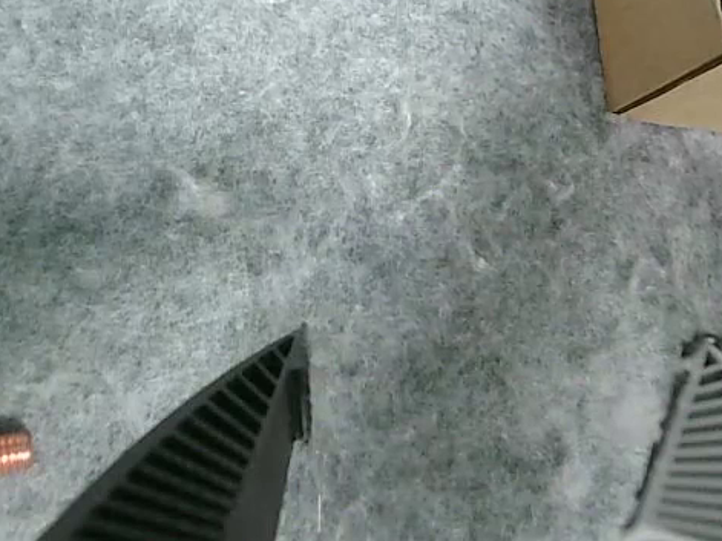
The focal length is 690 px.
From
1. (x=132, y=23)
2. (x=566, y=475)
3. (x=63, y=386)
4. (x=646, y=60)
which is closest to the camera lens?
(x=63, y=386)

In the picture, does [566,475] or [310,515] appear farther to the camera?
[566,475]

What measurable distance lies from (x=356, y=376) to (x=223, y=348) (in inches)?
1.47

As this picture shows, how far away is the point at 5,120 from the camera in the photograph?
16.7 centimetres

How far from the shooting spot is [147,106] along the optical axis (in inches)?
7.13

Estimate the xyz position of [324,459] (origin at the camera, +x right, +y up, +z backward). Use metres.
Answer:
(-0.010, -0.049, -0.182)

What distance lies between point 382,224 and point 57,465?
104 millimetres

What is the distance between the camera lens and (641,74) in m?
0.230

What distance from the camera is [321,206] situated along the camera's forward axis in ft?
0.640

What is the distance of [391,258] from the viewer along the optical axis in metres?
0.200

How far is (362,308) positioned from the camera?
0.636ft

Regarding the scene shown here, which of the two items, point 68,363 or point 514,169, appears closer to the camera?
point 68,363

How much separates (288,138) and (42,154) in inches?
2.52

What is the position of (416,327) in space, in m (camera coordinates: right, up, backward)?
(0.016, -0.016, -0.199)

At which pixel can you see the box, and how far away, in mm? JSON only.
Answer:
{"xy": [653, 26], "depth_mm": 226}

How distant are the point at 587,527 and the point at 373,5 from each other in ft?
0.560

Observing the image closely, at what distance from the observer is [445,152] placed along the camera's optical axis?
0.704ft

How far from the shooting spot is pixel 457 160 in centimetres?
21.6
